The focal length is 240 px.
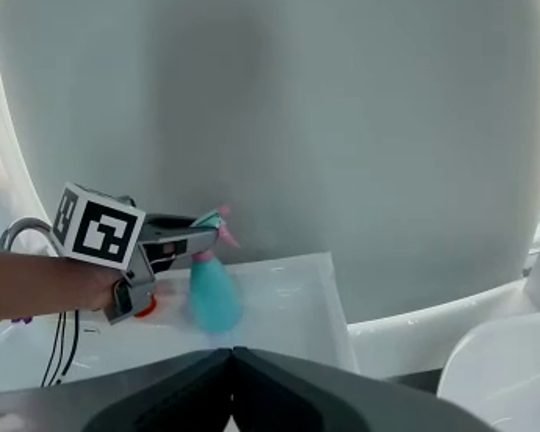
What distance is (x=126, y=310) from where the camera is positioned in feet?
0.81

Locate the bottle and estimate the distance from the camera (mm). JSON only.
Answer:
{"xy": [213, 293], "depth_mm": 345}

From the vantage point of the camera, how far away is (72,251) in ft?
0.57

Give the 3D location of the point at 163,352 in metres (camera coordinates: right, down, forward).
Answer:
(-0.184, 0.245, 0.353)

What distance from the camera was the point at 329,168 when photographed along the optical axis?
0.54 metres

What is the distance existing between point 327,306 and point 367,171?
1.044 ft

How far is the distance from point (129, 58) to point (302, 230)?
0.58m

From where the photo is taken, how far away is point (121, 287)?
0.769 feet

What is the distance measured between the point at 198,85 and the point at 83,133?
327 millimetres

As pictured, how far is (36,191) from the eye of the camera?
1.659ft

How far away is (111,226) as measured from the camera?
7.81 inches

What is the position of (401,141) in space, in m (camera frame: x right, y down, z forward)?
(0.306, -0.172, 0.516)

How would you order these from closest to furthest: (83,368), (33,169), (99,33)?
1. (83,368)
2. (99,33)
3. (33,169)

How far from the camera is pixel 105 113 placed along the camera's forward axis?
0.46 metres

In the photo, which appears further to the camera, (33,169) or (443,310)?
(443,310)

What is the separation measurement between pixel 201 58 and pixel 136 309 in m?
0.49

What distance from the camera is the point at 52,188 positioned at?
1.720 feet

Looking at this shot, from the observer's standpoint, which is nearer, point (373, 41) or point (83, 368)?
point (83, 368)
